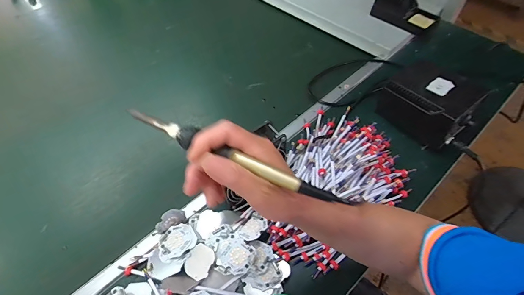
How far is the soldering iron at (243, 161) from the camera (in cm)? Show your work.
Edge pixels: (131, 115), (357, 203)
True size across the view ≈ 21.7 cm
Apparent size = √((357 − 131)² + (203 − 115)²) = 243 px
Focal length ≈ 300 px
Depth = focal length × true size / apparent size = 300 × 21.7 / 243 = 26.8 cm
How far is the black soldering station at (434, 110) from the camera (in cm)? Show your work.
Edge pixels: (393, 75), (465, 126)
True size across the view ≈ 16.7 cm
Apparent size = √((465 − 393)² + (126 − 75)²) = 88 px
Depth = focal length × true size / apparent size = 300 × 16.7 / 88 = 56.9 cm
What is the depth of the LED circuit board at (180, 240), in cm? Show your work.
Edge pixels: (160, 258), (192, 227)
True size across the view ≈ 7.0 cm
Apparent size = √((192 − 160)² + (258 − 227)²) = 45 px
Depth = focal length × true size / apparent size = 300 × 7.0 / 45 = 46.7 cm
